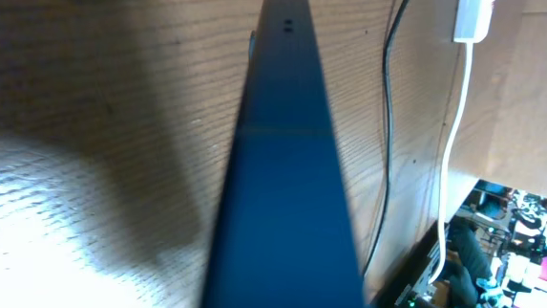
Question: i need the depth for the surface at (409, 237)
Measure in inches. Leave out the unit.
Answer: 17.9

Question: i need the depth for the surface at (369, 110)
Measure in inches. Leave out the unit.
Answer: 10.5

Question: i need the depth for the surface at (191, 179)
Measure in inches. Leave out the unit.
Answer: 6.0

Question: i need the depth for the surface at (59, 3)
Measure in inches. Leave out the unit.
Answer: 3.9

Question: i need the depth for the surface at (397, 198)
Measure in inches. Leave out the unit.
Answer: 14.8

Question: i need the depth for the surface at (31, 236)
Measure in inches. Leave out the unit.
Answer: 4.4

